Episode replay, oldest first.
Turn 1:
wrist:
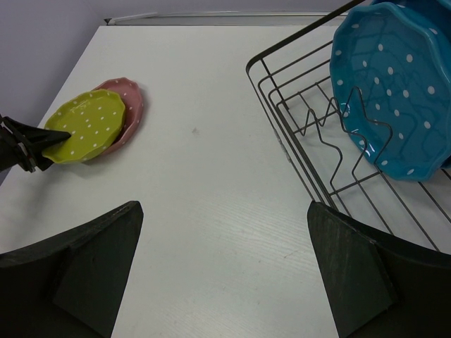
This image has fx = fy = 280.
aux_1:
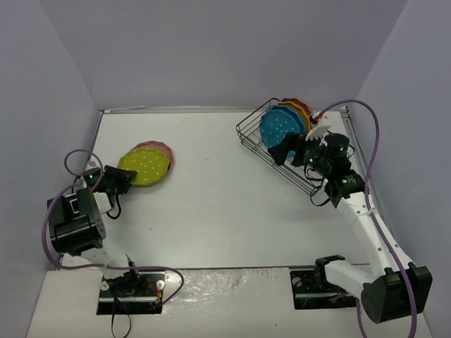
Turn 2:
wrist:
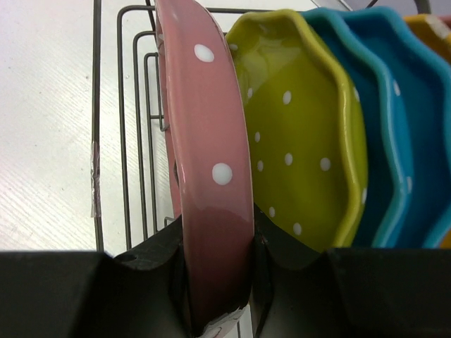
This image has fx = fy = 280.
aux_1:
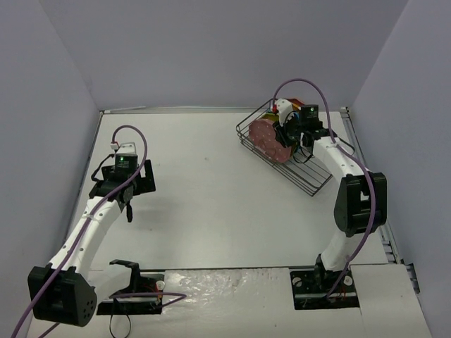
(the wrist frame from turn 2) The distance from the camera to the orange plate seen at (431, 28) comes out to 15.0 centimeters.
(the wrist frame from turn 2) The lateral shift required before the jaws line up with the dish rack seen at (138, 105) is 8.6 centimeters left.
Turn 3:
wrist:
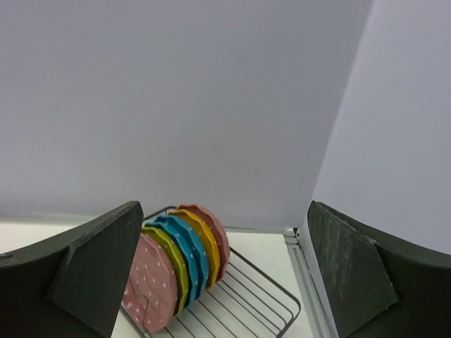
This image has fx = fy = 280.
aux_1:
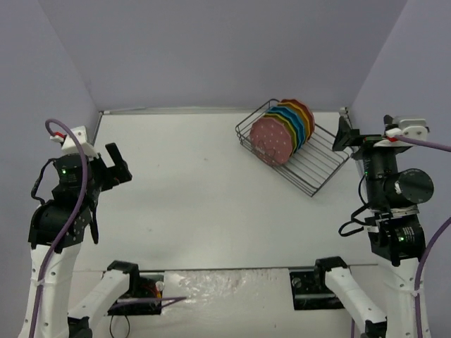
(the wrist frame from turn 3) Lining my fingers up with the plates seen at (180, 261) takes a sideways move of 7.9 centimeters left.
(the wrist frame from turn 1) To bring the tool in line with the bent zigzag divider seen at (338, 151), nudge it right.
